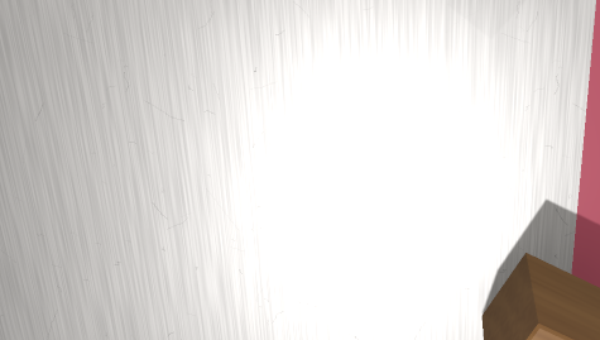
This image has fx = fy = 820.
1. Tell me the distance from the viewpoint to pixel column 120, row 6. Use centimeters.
Pixel column 120, row 6 sits about 29.7 centimeters away.
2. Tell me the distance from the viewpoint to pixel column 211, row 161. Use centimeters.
Pixel column 211, row 161 sits about 31.9 centimeters away.
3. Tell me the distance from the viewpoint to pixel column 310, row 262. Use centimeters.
Pixel column 310, row 262 sits about 33.3 centimeters away.
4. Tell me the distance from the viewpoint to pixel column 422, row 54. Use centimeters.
Pixel column 422, row 54 sits about 28.7 centimeters away.
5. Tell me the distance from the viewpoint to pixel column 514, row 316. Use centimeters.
Pixel column 514, row 316 sits about 29.8 centimeters away.
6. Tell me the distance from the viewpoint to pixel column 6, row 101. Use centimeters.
Pixel column 6, row 101 sits about 32.1 centimeters away.
